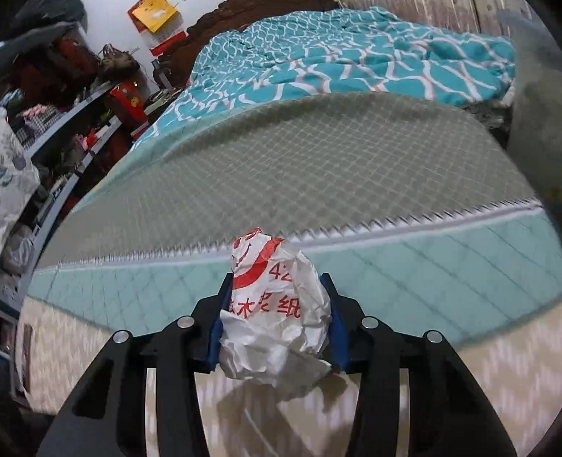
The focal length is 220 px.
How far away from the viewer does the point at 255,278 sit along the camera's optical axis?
3.81 inches

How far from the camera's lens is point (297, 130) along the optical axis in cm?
26.0

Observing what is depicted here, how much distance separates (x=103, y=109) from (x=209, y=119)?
1.948m

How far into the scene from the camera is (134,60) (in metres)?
1.282

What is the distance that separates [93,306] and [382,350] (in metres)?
0.295

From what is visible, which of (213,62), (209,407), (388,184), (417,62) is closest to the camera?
(209,407)

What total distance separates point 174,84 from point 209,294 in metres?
2.243

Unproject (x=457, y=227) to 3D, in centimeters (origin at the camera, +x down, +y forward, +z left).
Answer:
(-0.1, 12.6, -12.8)

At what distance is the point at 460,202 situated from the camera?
136 millimetres

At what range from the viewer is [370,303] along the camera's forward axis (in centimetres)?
12.0

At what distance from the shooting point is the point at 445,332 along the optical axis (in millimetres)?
92

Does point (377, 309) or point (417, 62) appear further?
point (417, 62)

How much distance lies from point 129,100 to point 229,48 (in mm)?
983

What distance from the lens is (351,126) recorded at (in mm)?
235

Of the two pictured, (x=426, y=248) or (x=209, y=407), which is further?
(x=426, y=248)

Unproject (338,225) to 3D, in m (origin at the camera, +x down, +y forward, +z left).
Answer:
(-0.002, 0.162, -0.042)

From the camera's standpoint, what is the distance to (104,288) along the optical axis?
20.3 centimetres

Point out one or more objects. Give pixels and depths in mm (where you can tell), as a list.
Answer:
- teal patterned blanket [350, 56]: 434 mm
- teal quilted band [441, 270]
